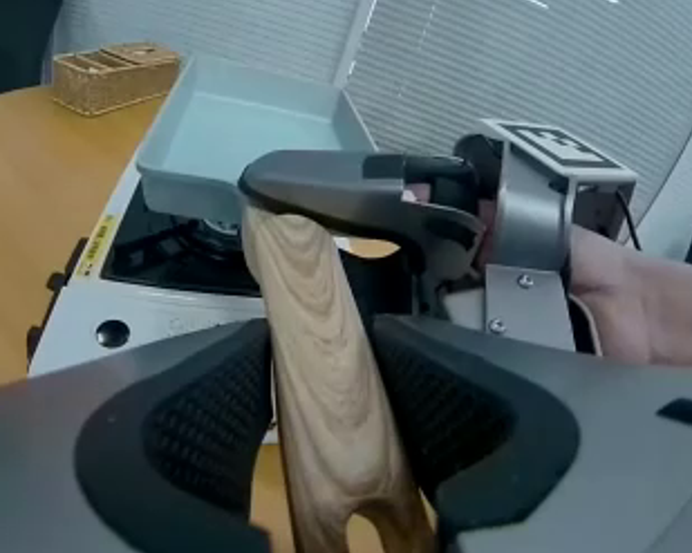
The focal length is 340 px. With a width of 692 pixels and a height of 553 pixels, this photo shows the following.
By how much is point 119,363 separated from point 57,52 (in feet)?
4.42

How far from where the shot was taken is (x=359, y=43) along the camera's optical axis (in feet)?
2.26

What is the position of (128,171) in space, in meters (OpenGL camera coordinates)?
(-0.241, 0.102, -0.318)

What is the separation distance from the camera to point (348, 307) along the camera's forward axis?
0.11 m

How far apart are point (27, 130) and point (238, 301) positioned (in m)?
0.49

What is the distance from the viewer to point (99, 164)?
0.40 m

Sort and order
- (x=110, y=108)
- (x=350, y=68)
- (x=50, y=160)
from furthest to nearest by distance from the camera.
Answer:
1. (x=350, y=68)
2. (x=110, y=108)
3. (x=50, y=160)

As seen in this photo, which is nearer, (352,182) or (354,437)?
(354,437)

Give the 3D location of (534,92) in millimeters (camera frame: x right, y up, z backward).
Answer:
(501, 434, -725)

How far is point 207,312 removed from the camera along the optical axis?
0.25 m

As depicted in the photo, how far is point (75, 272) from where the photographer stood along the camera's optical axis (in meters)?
0.22

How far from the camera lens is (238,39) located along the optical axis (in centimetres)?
69.7

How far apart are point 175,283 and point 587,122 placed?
102.3 cm

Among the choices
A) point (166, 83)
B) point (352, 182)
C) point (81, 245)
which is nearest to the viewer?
point (352, 182)

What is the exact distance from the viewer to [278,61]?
732 millimetres

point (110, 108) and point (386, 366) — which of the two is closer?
point (386, 366)

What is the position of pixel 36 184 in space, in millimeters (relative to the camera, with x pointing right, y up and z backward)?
(-398, 87, -329)

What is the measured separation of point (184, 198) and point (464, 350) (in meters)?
0.16

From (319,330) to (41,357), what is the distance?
0.19m

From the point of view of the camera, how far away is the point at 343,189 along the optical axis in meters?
0.14

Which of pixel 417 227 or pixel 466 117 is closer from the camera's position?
pixel 417 227

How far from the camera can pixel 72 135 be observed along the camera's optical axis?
1.368 ft

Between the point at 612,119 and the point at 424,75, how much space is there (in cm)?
55.9
